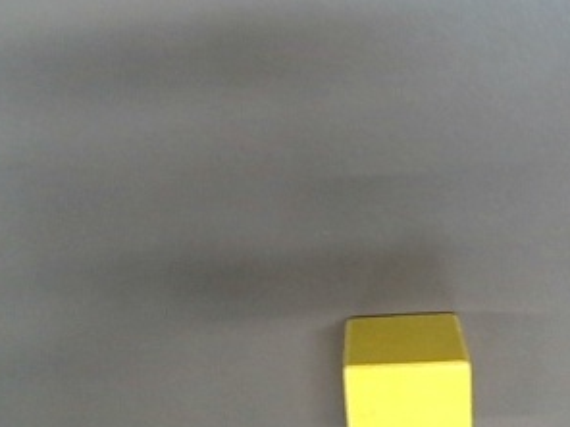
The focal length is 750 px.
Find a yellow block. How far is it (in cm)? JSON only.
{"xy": [407, 360], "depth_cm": 28.7}
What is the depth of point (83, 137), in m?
0.315
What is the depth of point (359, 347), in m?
0.302
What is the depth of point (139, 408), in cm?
34.9
